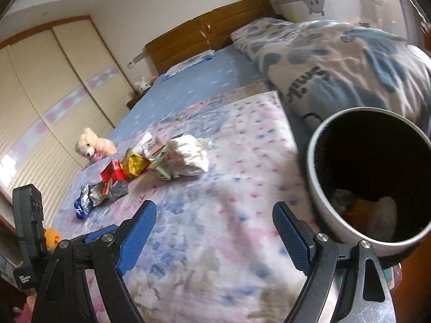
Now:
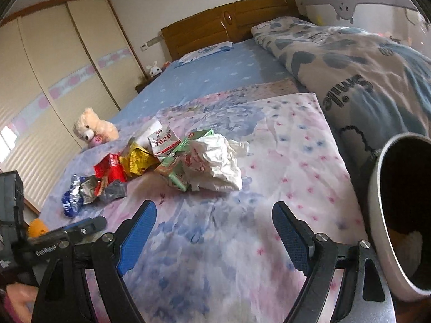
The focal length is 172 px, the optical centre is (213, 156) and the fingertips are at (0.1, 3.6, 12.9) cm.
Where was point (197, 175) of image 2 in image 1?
[176, 167]
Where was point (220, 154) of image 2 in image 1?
[188, 148]
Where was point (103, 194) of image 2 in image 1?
[109, 194]
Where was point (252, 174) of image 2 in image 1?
[217, 161]
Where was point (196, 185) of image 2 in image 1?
[176, 174]
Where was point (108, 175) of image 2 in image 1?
[113, 177]
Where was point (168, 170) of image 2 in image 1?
[156, 165]
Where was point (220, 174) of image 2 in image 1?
[190, 162]
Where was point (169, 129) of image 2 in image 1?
[157, 137]
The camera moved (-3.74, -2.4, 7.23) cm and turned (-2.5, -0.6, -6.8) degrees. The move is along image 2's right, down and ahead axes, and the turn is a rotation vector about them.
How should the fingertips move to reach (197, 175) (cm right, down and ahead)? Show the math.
In image 1: (176, 167)
Lens distortion: small
Without the rotation = (176, 167) rotated by (2.5, 0.6, 6.8) degrees = (177, 155)
Shift in x = 177 - 197 = -20 px
Pixels from centre = 177 - 213 = -36 px
Depth = (focal length · move right - pixels from centre · move ahead) / shift = (172 · (-3.74) - (-36) · 7.23) / (-20) = (-643.28 - (-260.28)) / (-20) = -383 / (-20) = 19.1 cm
Right of the camera = (x - centre x) · depth / focal length = (197 - 213) · 19.1 / 172 = -1.8 cm
Down from the camera = (y - centre y) · depth / focal length = (175 - 156) · 19.1 / 172 = 2.1 cm
From the fingertips = (right, down, depth) - fingertips = (-1.8, 2.1, 19.1) - (0.1, 3.6, 12.9) = (-1.9, -1.5, 6.2) cm
If I closed now, would that point be between the fingertips? no
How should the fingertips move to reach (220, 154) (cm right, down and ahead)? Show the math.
In image 1: (188, 148)
Lens distortion: small
Without the rotation = (188, 148) rotated by (2.5, 0.6, 6.8) degrees = (191, 138)
Shift in x = 191 - 220 = -29 px
Pixels from centre = 191 - 213 = -22 px
Depth = (focal length · move right - pixels from centre · move ahead) / shift = (172 · (-3.74) - (-22) · 7.23) / (-29) = (-643.28 - (-159.06)) / (-29) = -484.22 / (-29) = 16.7 cm
Right of the camera = (x - centre x) · depth / focal length = (220 - 213) · 16.7 / 172 = 0.7 cm
Down from the camera = (y - centre y) · depth / focal length = (154 - 156) · 16.7 / 172 = -0.2 cm
From the fingertips = (right, down, depth) - fingertips = (0.7, -0.2, 16.7) - (0.1, 3.6, 12.9) = (0.6, -3.8, 3.8) cm
If I closed now, would that point be between the fingertips? no
